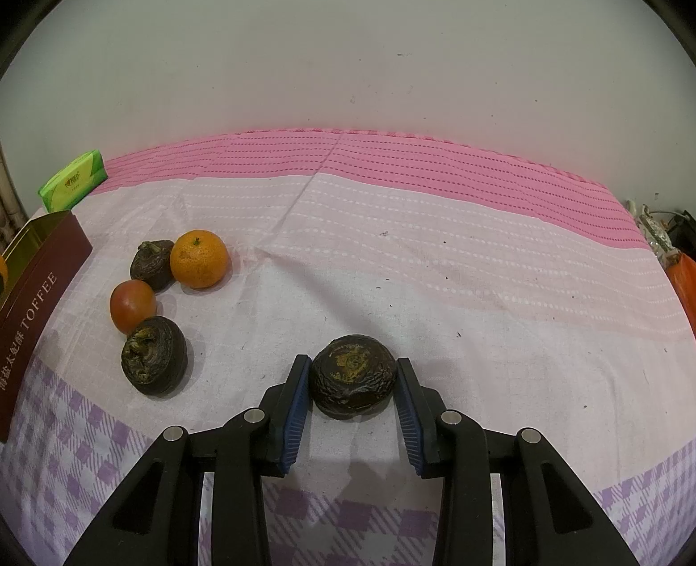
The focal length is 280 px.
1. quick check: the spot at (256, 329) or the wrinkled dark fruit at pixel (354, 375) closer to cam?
The wrinkled dark fruit at pixel (354, 375).
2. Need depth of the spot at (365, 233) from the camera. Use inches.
7.5 in.
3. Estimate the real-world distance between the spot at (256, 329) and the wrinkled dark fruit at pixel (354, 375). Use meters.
0.063 m.
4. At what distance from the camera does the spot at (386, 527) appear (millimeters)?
76 mm.
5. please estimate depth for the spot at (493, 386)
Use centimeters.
11.8 cm.
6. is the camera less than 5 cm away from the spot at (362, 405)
Nope.
